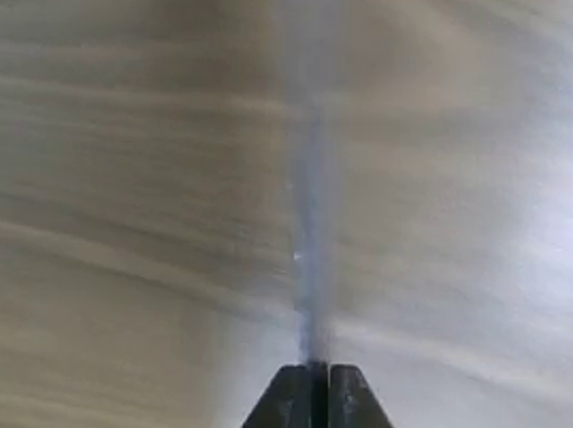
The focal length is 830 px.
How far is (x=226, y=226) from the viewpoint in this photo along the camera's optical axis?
6.30 inches

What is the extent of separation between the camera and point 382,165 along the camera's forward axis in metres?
0.152

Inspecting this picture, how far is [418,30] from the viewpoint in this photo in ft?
0.460

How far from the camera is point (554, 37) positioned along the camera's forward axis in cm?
13.9

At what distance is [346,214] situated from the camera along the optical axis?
0.157 m

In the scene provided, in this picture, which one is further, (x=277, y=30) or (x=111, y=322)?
(x=111, y=322)

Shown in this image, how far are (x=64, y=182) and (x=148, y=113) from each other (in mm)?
22

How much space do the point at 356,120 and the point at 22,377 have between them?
0.093 m

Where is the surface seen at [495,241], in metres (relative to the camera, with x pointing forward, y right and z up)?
(0.158, 0.040, -0.005)

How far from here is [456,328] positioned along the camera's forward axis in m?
0.168

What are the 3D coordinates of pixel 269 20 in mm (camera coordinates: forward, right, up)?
(141, -3, 32)

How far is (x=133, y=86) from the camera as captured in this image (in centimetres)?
14.8

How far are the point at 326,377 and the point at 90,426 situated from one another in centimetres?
7.5

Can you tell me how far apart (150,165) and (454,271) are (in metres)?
0.062

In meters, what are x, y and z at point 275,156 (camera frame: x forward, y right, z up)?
(0.152, -0.002, 0.010)

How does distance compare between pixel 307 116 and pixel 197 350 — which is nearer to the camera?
pixel 307 116

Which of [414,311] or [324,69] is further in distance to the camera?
[414,311]

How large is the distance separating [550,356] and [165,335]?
8.1cm

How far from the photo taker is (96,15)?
143 millimetres

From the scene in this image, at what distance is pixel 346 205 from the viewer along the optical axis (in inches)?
6.15

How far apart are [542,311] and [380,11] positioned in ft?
0.226
